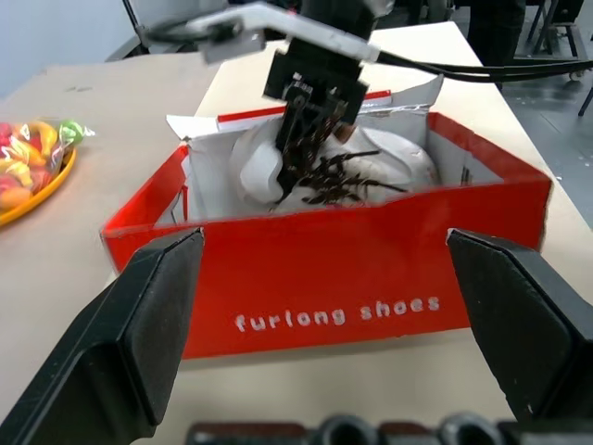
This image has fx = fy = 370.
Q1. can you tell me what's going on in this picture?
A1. a dark robotic hand is reaching into an open red shoe box with white shoes inside, on a pale table with a bag of colorful items off to the left.

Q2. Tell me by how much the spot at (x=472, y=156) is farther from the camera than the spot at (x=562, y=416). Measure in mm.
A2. Something like 150 mm.

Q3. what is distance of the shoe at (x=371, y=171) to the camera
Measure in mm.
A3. It's roughly 229 mm from the lens.

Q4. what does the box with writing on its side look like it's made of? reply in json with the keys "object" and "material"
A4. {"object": "box", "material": "cardboard"}

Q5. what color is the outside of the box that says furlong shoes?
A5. bright red

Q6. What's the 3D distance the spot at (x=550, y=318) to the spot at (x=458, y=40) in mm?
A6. About 578 mm apart.

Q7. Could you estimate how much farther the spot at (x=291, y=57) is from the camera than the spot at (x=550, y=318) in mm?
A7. Depth difference is 129 mm.

